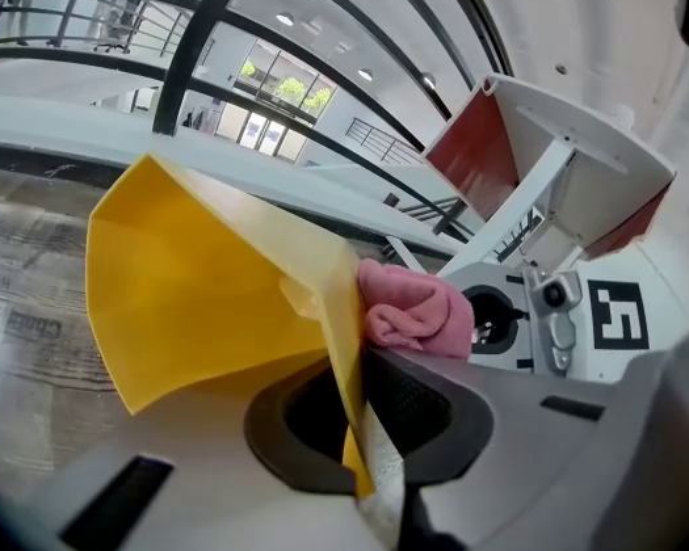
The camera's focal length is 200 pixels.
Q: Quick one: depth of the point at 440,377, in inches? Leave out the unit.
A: 2.4
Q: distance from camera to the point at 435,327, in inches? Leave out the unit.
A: 3.3
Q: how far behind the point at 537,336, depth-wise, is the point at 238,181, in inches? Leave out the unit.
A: 12.0
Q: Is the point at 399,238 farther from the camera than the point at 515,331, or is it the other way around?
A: point at 399,238
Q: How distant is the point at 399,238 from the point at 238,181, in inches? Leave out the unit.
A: 26.2
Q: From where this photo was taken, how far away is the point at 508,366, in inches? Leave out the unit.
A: 4.2
